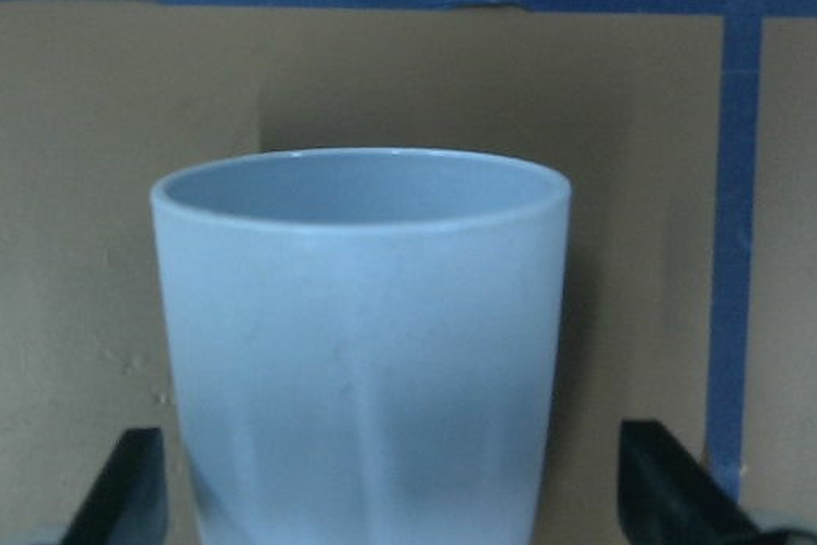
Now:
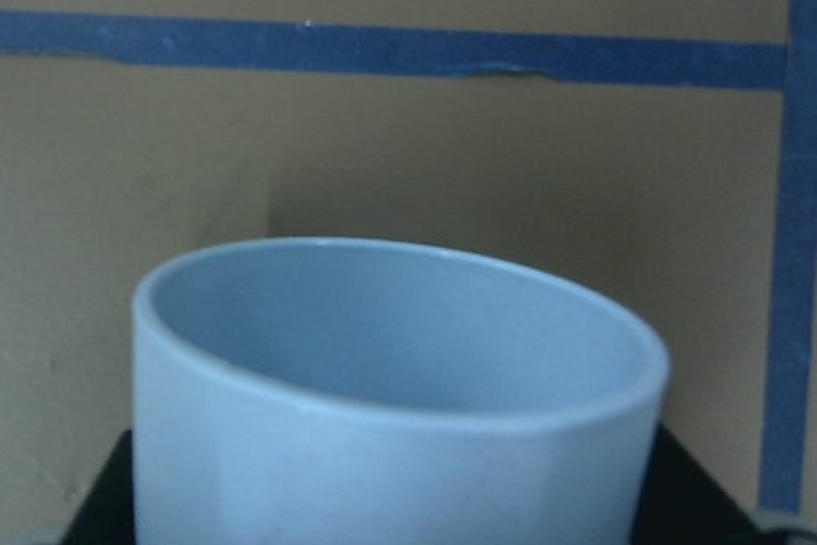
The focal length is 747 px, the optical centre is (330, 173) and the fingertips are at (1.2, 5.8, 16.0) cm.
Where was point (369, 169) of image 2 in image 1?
[371, 90]
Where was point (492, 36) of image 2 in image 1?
out of view
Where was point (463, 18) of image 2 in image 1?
out of view
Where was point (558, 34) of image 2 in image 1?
out of view
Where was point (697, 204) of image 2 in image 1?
[651, 114]
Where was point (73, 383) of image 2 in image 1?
[127, 274]
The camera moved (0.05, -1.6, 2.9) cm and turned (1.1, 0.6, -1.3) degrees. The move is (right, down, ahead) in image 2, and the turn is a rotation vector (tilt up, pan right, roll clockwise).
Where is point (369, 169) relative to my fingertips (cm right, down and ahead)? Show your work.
Match in image 1: (371, 90)
Lens distortion: small
Without the rotation = (371, 90) rotated by (-1.1, -0.6, 1.3) degrees = (365, 105)
Disparity in y = 105 - 169 = -64 px
Pixels from centre = 105 - 173 = -68 px
Depth = (focal length · move down - pixels from centre · move ahead) / disparity = (747 · (-1.6) - (-68) · 2.9) / (-64) = (-1195.2 - (-197.2)) / (-64) = -998 / (-64) = 15.6 cm
Right of the camera = (x - centre x) · depth / focal length = (369 - 330) · 15.6 / 747 = 0.8 cm
Down from the camera = (y - centre y) · depth / focal length = (169 - 173) · 15.6 / 747 = -0.1 cm
From the fingertips = (right, down, depth) - fingertips = (0.8, -0.1, 15.6) - (1.2, 5.8, 16.0) = (-0.4, -5.9, -0.4) cm
Between the fingers? no
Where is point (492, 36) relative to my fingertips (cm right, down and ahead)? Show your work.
Match in image 1: out of view, so can't triangulate
Depth ≈ 15.7 cm
Right of the camera = (x - centre x) · depth / focal length = (492 - 330) · 15.7 / 747 = 3.4 cm
Down from the camera = (y - centre y) · depth / focal length = (36 - 173) · 15.7 / 747 = -2.9 cm
From the fingertips = (right, down, depth) - fingertips = (3.4, -2.9, 15.7) - (1.2, 5.8, 16.0) = (2.2, -8.7, -0.3) cm
Between the fingers? no
